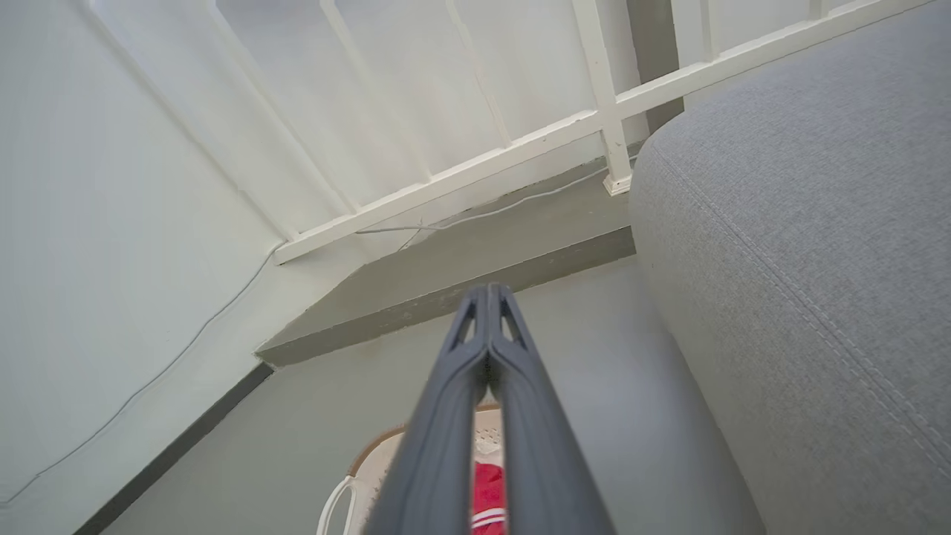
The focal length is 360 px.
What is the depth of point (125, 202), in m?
0.722
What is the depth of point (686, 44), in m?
0.786
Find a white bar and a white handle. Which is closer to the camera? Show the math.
White bar: pixel (576, 127), depth ≈ 71.7 cm
White handle: pixel (348, 481), depth ≈ 45.6 cm
Depths: 45.6 < 71.7
Closer to the camera: white handle
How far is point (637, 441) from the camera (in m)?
0.473
